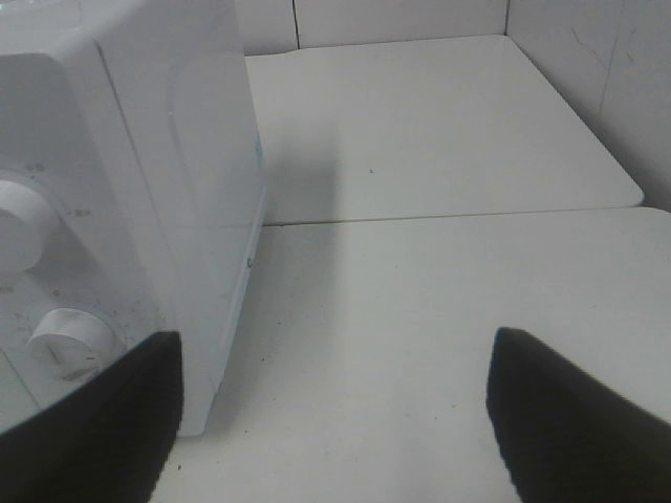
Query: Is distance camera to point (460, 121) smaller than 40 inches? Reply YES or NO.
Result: YES
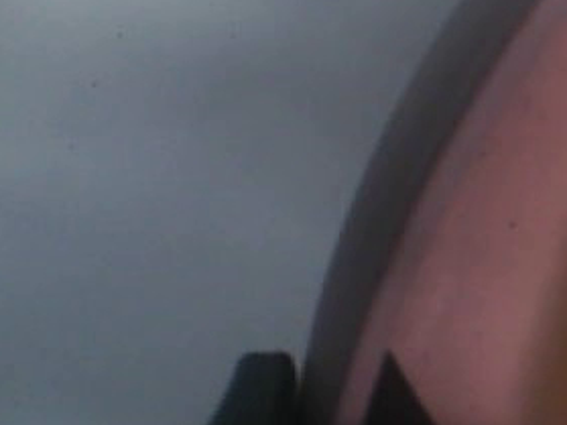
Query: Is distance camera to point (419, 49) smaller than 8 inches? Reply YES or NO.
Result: NO
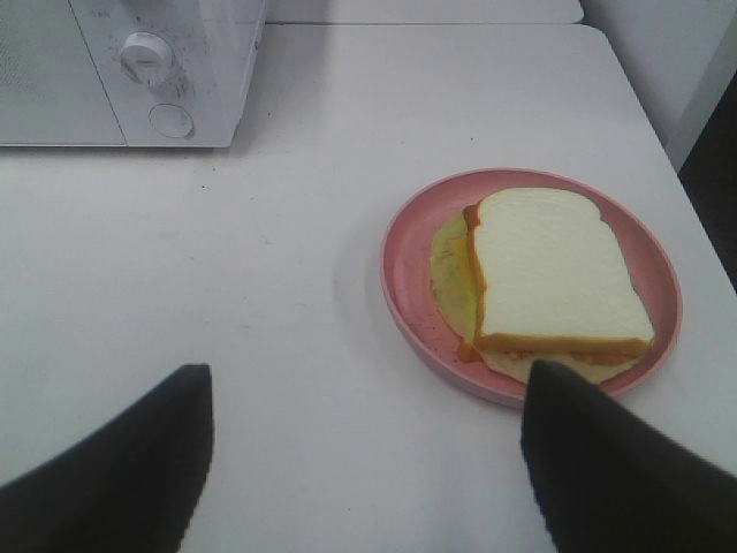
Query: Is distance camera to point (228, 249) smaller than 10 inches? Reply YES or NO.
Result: NO
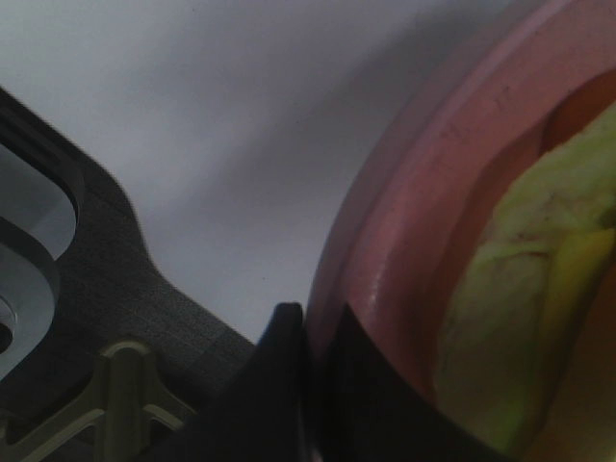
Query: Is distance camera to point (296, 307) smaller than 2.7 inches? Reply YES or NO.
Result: NO
